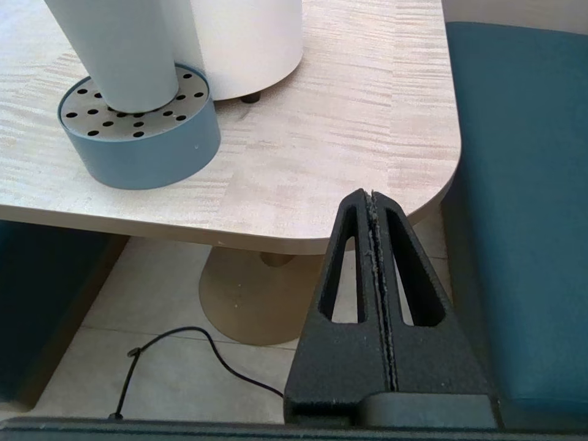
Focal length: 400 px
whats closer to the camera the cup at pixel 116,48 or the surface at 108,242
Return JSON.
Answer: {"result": "cup at pixel 116,48"}
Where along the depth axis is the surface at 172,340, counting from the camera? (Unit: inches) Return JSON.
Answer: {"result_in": 39.1}
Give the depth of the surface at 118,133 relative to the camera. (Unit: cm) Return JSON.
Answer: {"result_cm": 30.8}
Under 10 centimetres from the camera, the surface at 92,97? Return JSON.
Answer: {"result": false}
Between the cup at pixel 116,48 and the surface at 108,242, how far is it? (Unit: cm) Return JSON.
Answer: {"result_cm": 89.3}
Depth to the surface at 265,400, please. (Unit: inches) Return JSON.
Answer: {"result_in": 34.8}
